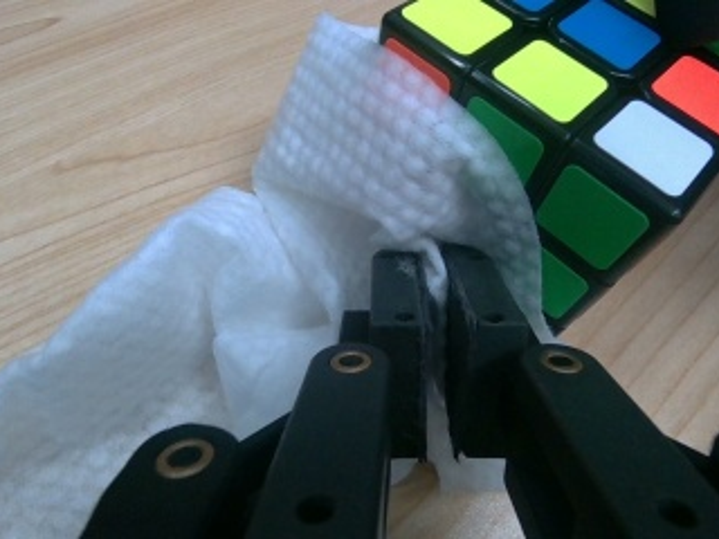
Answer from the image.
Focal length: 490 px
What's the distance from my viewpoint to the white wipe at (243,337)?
0.094 m
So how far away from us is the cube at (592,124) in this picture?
0.071 m
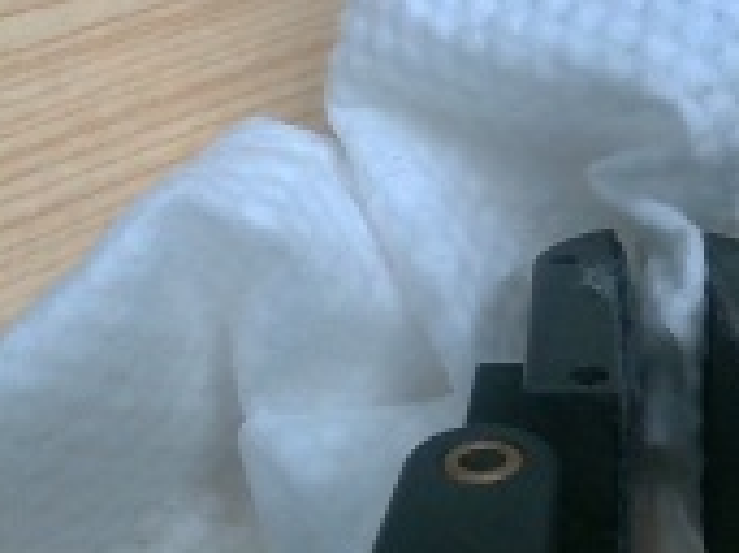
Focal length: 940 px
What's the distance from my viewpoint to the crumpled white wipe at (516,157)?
0.091 m
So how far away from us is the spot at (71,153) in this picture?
0.130 m
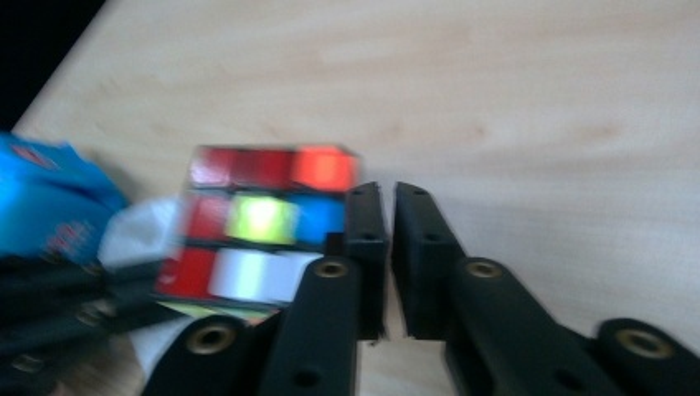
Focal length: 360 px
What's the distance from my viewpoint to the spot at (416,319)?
0.082 m
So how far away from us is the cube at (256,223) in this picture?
0.131 m
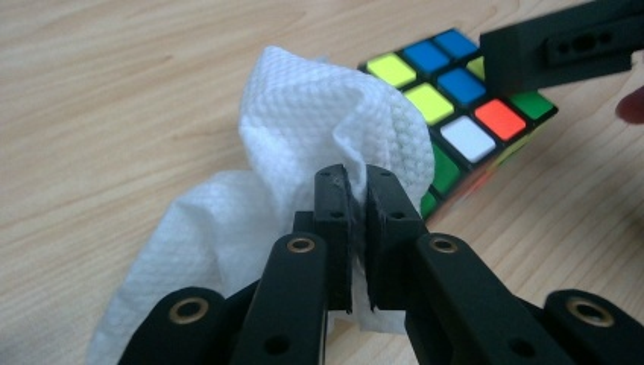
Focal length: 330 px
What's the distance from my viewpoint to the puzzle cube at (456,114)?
0.112 m
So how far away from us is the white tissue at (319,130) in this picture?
0.095 m
